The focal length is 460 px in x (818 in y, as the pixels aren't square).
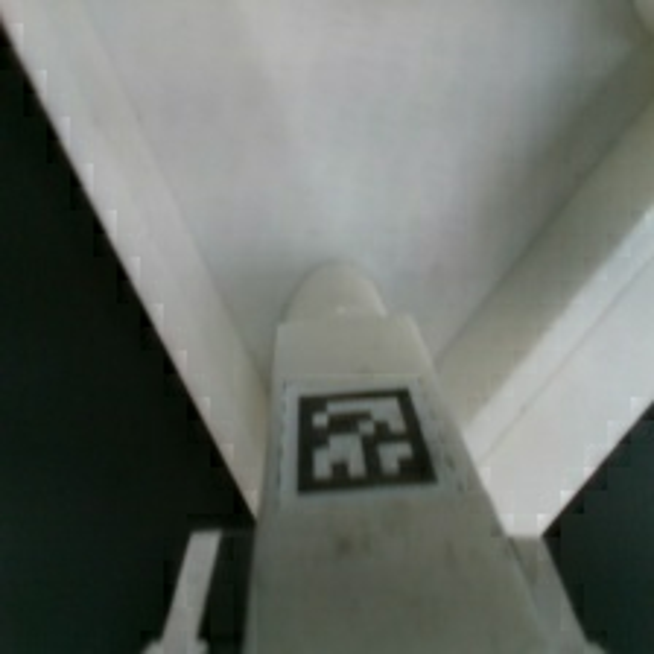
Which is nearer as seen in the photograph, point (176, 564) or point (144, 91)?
point (144, 91)

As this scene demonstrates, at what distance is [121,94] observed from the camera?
0.372 feet

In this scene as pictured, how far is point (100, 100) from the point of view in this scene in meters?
0.099

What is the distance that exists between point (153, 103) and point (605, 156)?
123 millimetres

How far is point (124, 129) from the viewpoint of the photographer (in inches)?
4.18

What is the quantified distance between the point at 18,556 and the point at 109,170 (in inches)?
3.26

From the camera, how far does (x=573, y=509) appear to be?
0.153m

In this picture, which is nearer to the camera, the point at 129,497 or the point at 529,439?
the point at 529,439

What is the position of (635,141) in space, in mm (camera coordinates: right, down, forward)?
(82, -27, 124)

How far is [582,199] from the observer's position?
12.7 centimetres

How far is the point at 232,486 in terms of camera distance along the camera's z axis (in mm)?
137

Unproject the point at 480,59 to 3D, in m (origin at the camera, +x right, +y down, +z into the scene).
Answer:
(0.040, -0.039, 0.123)

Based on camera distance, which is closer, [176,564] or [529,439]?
[529,439]

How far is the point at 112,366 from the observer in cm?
12.7

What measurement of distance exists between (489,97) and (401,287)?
37mm

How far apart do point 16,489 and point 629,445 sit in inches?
7.37

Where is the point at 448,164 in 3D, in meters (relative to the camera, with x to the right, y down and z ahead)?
(0.032, -0.024, 0.127)

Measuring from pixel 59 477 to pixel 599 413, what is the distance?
145mm

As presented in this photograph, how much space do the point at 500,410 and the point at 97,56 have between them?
10.7 centimetres

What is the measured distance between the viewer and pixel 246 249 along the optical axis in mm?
125

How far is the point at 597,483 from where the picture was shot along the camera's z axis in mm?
152
